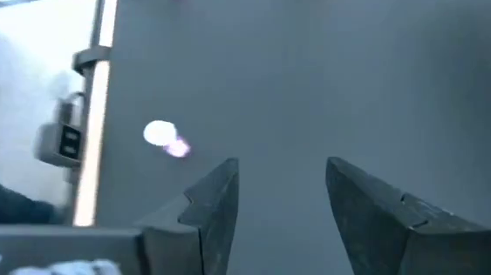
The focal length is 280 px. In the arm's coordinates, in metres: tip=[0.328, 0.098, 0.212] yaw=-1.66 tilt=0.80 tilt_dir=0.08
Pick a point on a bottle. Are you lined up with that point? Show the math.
Bottle: pixel (162, 134)
Where the gripper would land if lowered vertically: (298, 220)
Error right in the image ≈ -0.138 m
Error up in the image ≈ 0.082 m
Image right, in the arm's axes = (cos(yaw), sin(yaw)) = (cos(-1.66), sin(-1.66)) = (-0.089, -0.996)
Image up, in the arm's axes = (-sin(yaw), cos(yaw)) = (0.996, -0.089)
Move = error right × image right + error up × image up = -0.138 × (-0.089, -0.996) + 0.082 × (0.996, -0.089) = (0.094, 0.130) m
Goal = tip + move = (0.328, 0.098) + (0.094, 0.130) = (0.422, 0.228) m
Distance to move = √(0.094² + 0.130²) = 0.160 m
Lined up (within 0.02 m)? 0.160 ≥ 0.02, so no
